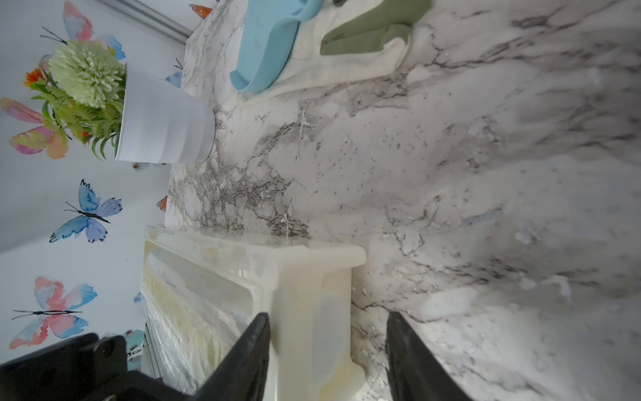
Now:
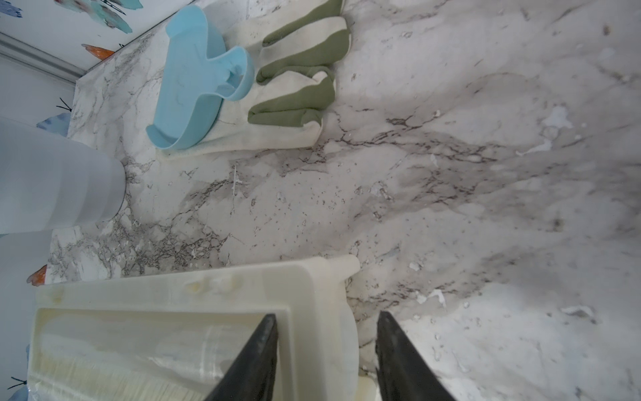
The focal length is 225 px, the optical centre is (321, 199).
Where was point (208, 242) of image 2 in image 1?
[274, 186]
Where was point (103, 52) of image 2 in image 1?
[205, 10]
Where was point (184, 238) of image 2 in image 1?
[256, 180]
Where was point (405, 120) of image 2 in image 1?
[546, 18]
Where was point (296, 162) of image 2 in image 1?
[370, 98]
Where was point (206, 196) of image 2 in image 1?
[276, 140]
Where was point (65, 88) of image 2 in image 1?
[179, 49]
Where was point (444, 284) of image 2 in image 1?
[576, 271]
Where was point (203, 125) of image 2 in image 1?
[276, 63]
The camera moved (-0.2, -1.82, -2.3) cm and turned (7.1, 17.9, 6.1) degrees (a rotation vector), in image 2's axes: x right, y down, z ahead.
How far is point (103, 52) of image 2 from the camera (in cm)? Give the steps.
Match in image 1: (205, 10)
Lens distortion: small, but non-square pixels can throw off triangulation
Estimated depth: about 45.4 cm
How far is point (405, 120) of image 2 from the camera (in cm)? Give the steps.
Match in image 1: (546, 18)
Lens distortion: small, but non-square pixels can throw off triangulation
Estimated depth: about 15.6 cm
